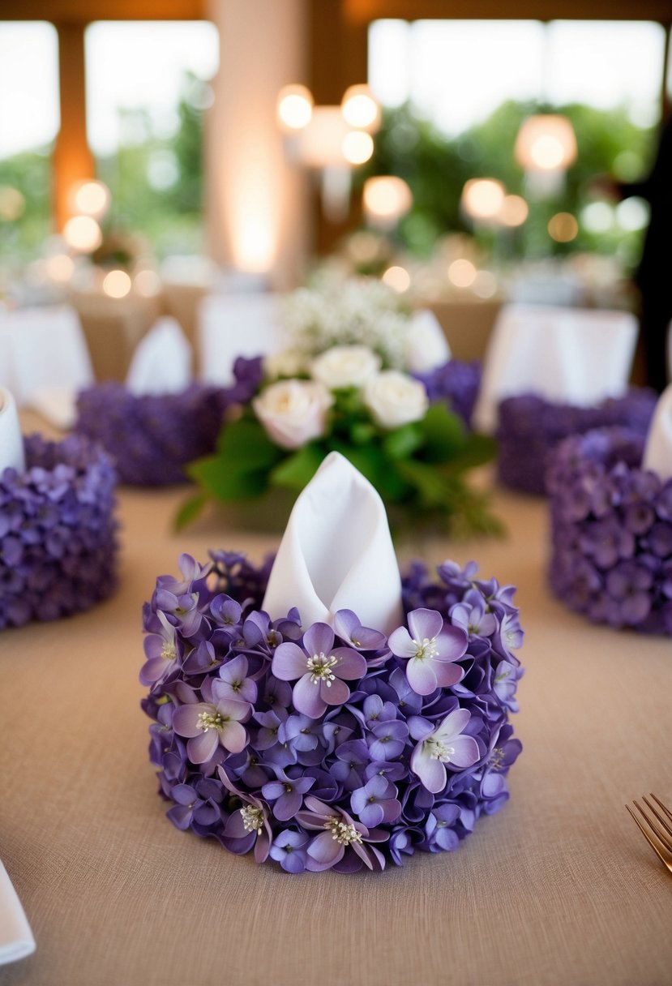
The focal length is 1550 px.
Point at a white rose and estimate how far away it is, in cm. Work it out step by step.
Pixel: (293, 411)
Endpoints: (259, 420), (333, 400)
Span in the image = √((333 − 259)² + (420 − 400)²) = 77 px
Real span ≈ 5.5 cm
Depth = focal length × real span / span in the image = 1550 × 5.5 / 77 = 110.7 cm
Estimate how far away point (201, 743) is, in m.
0.783
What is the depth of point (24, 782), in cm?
83.5
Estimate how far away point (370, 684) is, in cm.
77.6
